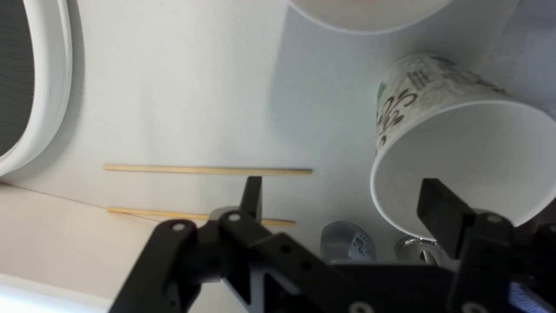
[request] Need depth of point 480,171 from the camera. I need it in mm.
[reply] Close to 172 mm.
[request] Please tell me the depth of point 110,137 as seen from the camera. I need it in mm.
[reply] Roughly 322 mm from the viewpoint.
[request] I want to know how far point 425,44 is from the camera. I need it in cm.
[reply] Maybe 22.8 cm.
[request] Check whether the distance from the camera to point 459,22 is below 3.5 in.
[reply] no
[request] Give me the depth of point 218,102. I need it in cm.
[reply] Looks like 28.2 cm.
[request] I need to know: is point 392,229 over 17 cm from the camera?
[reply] yes
